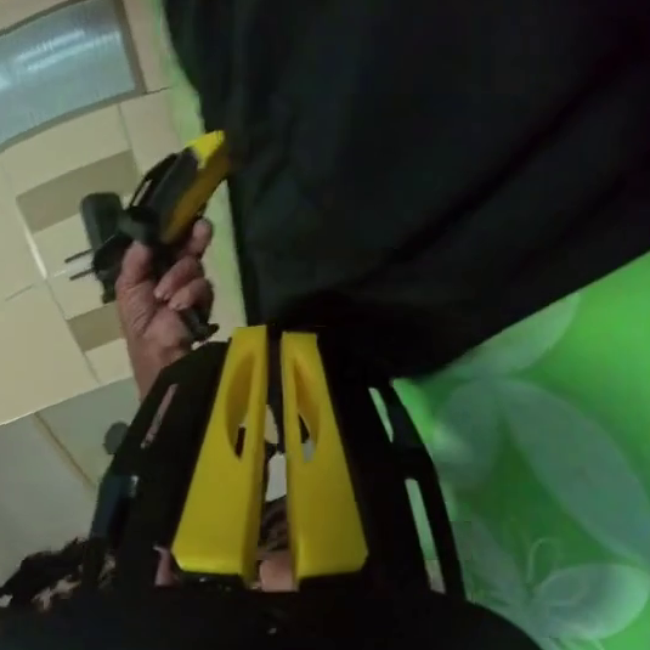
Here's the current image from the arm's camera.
Distance of the spot at pixel (97, 355) from the lens in m?
=> 1.061 m
what is distance of the spot at pixel (124, 135) to the camera
In m, please.
=> 0.863 m
Find the depth of the spot at pixel (16, 406). In m, please.
=> 0.974 m
